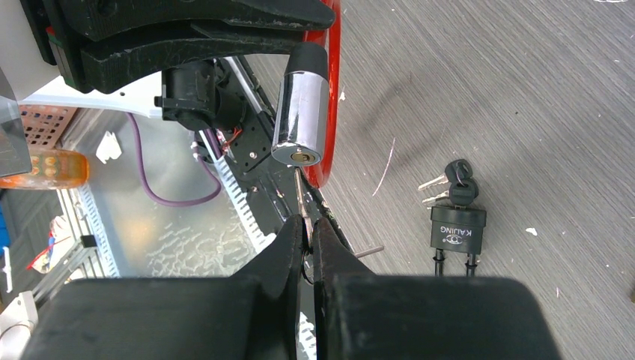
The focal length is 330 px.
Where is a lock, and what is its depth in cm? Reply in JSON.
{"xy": [302, 97], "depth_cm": 15.0}
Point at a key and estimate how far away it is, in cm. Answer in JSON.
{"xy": [463, 190], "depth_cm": 35.6}
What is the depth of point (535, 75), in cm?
34.6
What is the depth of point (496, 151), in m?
0.360
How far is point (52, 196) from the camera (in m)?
2.362
